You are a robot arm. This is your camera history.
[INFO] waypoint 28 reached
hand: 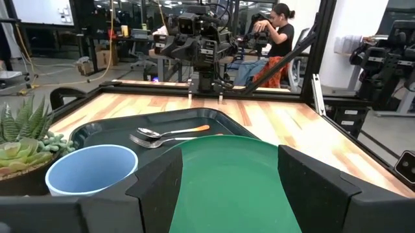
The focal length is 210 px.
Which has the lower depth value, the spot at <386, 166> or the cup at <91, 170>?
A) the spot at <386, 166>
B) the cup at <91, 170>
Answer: B) the cup at <91, 170>
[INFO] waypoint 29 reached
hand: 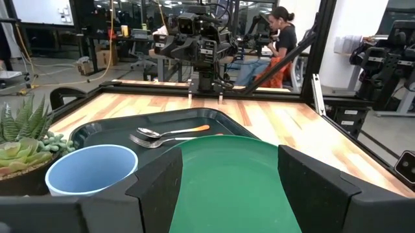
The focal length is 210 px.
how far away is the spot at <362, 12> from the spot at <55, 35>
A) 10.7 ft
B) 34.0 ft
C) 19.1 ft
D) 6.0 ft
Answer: C) 19.1 ft
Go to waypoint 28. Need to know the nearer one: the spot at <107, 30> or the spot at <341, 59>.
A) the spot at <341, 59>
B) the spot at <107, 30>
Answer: B) the spot at <107, 30>
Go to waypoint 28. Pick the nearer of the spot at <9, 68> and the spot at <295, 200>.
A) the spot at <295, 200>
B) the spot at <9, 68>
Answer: A) the spot at <295, 200>
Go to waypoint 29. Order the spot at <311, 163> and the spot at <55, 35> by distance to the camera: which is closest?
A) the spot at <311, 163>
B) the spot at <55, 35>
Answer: A) the spot at <311, 163>
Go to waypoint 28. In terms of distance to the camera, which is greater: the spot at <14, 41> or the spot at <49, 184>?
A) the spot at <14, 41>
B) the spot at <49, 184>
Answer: A) the spot at <14, 41>
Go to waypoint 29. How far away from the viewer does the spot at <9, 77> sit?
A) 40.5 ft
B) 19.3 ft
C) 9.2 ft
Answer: C) 9.2 ft
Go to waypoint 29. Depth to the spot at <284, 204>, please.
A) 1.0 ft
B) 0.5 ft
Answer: A) 1.0 ft
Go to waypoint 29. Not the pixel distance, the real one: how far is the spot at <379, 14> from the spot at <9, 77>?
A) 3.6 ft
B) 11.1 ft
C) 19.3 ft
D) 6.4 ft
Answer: C) 19.3 ft
